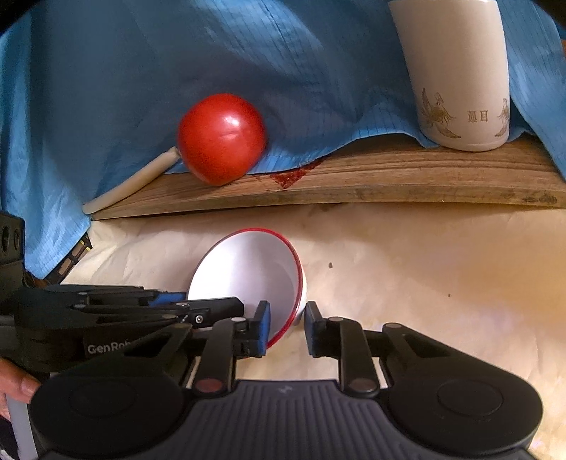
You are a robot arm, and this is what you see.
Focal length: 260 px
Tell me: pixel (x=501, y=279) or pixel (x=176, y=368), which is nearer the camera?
Pixel (x=176, y=368)

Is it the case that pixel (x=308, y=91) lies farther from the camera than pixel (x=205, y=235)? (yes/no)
No

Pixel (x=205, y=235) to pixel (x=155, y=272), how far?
About 3.1 inches

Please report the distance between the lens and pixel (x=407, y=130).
About 5.2 inches

